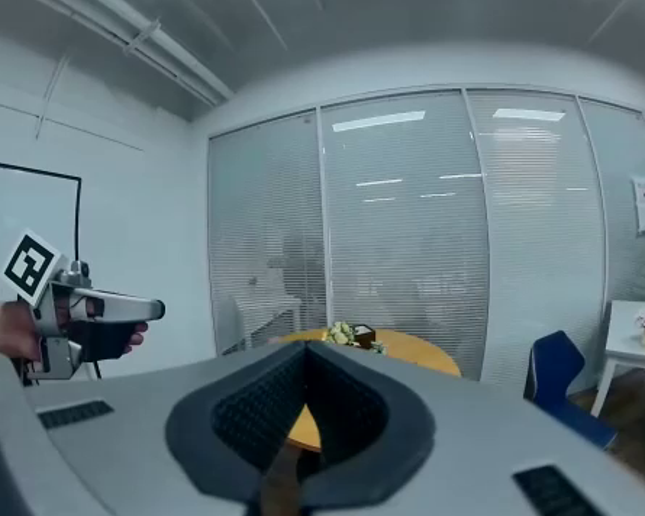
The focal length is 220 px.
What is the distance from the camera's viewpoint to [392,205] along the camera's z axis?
139.5cm

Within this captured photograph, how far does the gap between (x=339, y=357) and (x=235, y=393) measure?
49 mm

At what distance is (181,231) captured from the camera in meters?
1.735

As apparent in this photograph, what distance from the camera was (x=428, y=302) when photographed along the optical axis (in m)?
1.384

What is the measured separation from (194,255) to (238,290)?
0.567m

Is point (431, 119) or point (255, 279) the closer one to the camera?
point (431, 119)

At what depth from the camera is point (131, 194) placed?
1.276 meters

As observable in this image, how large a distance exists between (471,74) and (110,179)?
2.775 m

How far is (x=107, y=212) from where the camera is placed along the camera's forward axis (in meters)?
1.114

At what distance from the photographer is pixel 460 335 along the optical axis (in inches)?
52.91

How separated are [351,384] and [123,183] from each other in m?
1.952

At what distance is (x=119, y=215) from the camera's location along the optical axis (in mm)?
1199

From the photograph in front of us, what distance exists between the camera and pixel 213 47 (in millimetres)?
1607

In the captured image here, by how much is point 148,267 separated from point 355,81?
215.4 cm

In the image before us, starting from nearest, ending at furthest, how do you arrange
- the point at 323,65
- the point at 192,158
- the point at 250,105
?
the point at 323,65 < the point at 250,105 < the point at 192,158

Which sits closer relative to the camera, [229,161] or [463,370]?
[463,370]

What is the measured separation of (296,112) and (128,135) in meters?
1.361

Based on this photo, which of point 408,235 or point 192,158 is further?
point 192,158

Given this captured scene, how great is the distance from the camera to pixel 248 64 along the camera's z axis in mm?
1568

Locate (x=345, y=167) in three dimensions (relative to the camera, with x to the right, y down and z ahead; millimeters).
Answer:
(166, -631, 1448)

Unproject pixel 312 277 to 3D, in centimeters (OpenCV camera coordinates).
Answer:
(-7.2, 14.1, 156.6)

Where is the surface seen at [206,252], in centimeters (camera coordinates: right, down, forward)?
(-100.7, -3.2, 176.6)

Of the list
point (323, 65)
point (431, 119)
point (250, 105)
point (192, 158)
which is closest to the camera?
point (431, 119)
